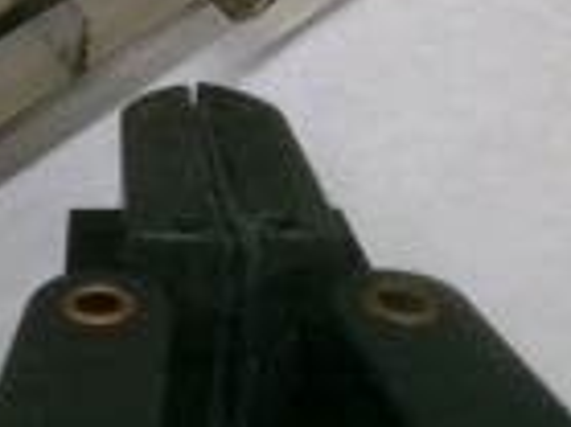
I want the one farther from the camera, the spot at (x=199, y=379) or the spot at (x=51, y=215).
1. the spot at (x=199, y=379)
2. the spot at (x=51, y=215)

2. the spot at (x=51, y=215)

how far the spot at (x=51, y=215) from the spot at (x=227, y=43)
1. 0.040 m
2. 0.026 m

1. 0.040 m

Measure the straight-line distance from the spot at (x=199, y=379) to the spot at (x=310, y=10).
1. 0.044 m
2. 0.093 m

2. 0.093 m

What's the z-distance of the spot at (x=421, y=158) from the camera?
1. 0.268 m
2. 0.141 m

2. 0.141 m

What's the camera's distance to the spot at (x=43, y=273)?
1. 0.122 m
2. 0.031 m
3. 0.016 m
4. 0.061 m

1. 0.122 m

